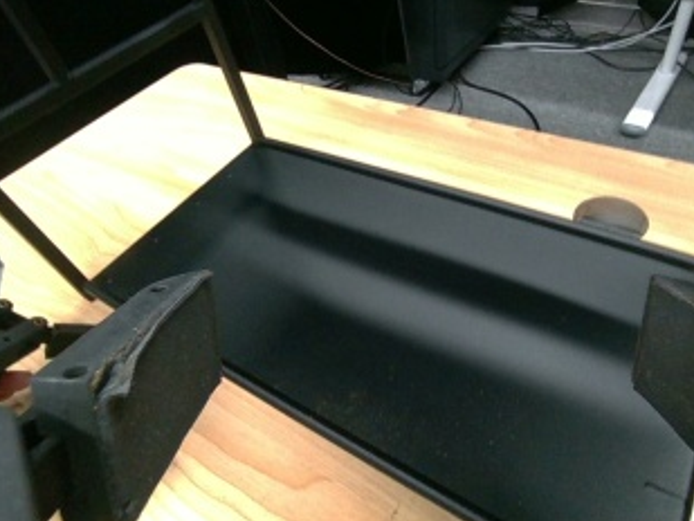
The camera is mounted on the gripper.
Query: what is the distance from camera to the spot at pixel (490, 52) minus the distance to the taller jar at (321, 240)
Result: Not in the image
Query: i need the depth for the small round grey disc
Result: 30.8 centimetres
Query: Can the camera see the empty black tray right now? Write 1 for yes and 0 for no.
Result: 1
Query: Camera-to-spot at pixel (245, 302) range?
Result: 29.6 centimetres
